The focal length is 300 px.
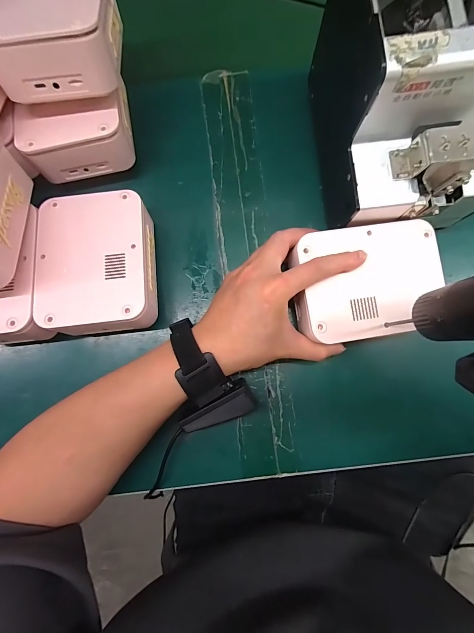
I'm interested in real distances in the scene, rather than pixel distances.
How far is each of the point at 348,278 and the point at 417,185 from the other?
8.8cm

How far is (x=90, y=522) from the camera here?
917mm

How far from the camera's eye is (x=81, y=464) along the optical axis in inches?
9.13

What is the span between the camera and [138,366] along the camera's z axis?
10.21 inches

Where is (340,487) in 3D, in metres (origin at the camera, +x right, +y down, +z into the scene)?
(0.142, 0.235, 0.411)

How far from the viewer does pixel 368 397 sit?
0.296 metres

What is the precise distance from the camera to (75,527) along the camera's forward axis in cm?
25.7

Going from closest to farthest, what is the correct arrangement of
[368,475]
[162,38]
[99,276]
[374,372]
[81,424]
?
[81,424] → [99,276] → [374,372] → [162,38] → [368,475]

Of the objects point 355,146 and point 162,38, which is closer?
point 355,146

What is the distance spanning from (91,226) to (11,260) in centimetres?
7.0

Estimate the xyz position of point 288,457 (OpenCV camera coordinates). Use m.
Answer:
(0.052, 0.140, 0.298)

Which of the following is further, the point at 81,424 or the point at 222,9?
the point at 222,9

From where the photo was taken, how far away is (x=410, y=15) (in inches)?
9.29

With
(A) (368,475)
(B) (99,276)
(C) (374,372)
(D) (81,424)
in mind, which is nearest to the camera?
(D) (81,424)

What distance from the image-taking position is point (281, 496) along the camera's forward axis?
1.369 feet

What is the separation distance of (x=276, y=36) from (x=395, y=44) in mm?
300

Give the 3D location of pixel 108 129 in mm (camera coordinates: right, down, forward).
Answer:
(-118, -171, 274)

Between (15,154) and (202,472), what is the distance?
355 millimetres

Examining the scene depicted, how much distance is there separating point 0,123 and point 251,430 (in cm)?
37.6

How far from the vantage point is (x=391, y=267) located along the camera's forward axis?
0.264m

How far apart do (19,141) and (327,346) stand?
1.102ft

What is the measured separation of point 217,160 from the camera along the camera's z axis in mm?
331

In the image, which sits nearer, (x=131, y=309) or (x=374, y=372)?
(x=131, y=309)
